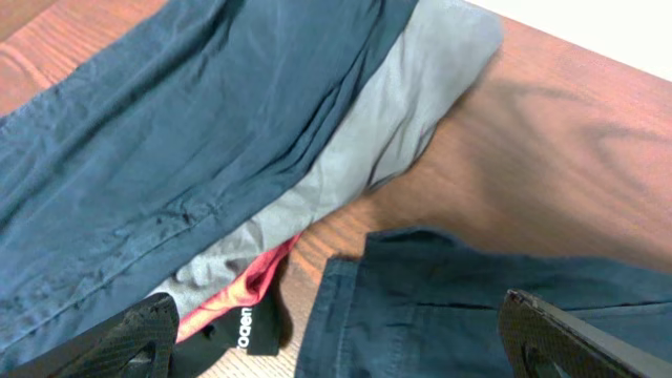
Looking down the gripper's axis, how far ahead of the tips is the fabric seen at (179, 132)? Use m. 0.206 m
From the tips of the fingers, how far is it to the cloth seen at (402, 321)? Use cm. 17.1 cm
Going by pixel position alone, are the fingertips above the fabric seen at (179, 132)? No
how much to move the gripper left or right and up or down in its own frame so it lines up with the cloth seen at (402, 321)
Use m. Right by 0.047 m / down by 0.123 m
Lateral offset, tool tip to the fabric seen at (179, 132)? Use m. Left by 0.134 m
